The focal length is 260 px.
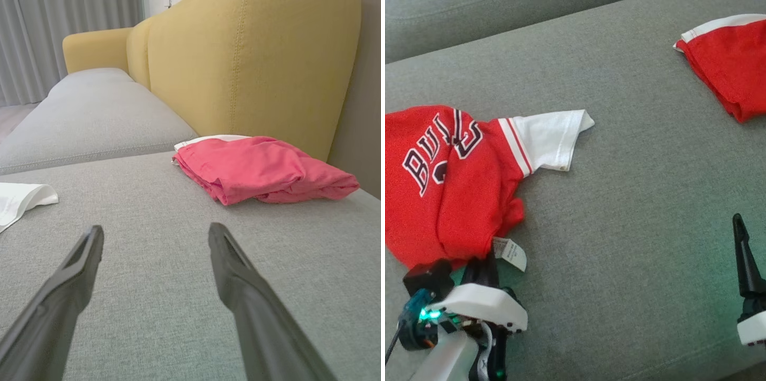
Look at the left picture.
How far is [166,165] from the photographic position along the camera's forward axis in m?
0.407

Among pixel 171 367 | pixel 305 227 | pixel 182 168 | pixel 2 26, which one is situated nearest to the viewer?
pixel 171 367

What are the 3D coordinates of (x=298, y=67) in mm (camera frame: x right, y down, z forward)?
(224, -258, 599)

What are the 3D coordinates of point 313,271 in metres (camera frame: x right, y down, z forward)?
(0.100, 0.067, 0.224)

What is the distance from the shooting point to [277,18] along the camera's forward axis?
547mm

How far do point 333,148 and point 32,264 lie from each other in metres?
0.754

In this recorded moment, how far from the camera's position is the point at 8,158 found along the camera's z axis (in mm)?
565

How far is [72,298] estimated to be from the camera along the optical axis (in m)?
0.070

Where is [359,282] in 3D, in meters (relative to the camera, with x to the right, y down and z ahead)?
(0.132, 0.073, 0.218)

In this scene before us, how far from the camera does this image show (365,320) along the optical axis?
0.189 m

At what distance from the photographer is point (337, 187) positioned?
312mm

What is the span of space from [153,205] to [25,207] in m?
0.147

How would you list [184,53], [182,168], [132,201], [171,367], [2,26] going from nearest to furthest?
[171,367] → [132,201] → [182,168] → [184,53] → [2,26]

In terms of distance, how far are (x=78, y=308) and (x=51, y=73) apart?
3.849m

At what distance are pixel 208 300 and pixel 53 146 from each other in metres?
0.561

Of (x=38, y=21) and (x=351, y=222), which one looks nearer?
(x=351, y=222)

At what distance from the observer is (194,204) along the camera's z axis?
301 mm

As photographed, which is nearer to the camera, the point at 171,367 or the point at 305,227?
the point at 171,367

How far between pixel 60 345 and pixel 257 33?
0.624 meters

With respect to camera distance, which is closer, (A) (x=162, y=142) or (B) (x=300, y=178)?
(B) (x=300, y=178)

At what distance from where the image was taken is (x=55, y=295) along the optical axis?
66 millimetres

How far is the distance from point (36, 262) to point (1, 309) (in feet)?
0.161

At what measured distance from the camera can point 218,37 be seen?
60.1cm
